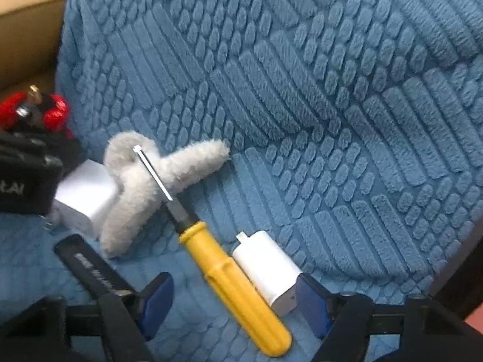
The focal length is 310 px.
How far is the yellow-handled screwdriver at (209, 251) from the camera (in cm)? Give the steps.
Actual span ≈ 1.8 cm
Endpoints: (195, 262), (219, 244)
Span in the image = √((219 − 195)² + (262 − 244)²) = 30 px
Distance = focal length × actual span ÷ span in the image = 310 × 1.8 ÷ 30 = 18.6 cm
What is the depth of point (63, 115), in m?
0.187
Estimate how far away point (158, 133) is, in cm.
23.6
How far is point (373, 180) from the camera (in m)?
0.183
